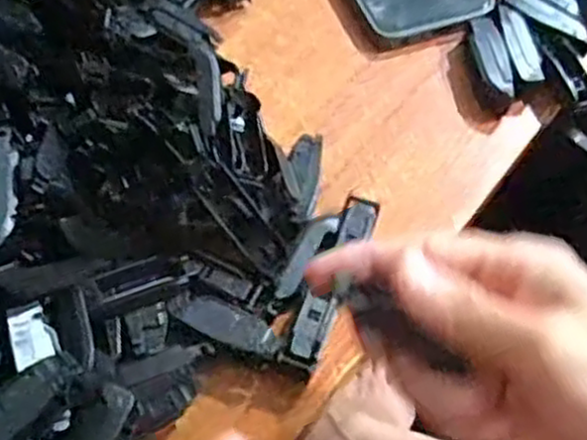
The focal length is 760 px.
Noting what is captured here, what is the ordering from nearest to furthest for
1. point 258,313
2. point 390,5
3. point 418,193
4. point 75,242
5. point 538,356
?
point 538,356 → point 75,242 → point 258,313 → point 418,193 → point 390,5

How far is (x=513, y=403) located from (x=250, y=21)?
26.3cm

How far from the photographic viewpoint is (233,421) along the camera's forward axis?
310mm

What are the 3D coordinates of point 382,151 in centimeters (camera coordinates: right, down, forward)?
(4.5, -3.5, 38.0)

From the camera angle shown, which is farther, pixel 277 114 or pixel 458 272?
pixel 277 114

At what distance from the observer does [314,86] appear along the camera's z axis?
15.62 inches

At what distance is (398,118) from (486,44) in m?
0.064

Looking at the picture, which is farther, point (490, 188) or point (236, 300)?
point (490, 188)

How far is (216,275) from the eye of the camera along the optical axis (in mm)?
322

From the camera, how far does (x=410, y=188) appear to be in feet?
1.214

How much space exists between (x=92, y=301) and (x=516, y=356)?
160 millimetres

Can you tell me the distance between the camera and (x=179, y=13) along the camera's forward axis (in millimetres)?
391

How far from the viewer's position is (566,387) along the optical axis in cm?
21.8

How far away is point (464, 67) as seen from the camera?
0.409m

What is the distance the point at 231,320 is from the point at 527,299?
0.417 feet

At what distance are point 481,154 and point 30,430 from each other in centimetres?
24.4

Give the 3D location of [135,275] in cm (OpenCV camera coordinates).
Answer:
(-6.4, 2.2, 31.2)

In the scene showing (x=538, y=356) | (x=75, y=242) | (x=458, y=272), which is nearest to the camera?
(x=538, y=356)

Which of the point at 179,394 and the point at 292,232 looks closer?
the point at 179,394

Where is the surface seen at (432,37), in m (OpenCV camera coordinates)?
(0.078, -0.102, 0.415)

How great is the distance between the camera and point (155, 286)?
1.003ft

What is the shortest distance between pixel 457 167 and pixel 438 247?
13.4 centimetres

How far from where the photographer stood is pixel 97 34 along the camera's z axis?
350mm
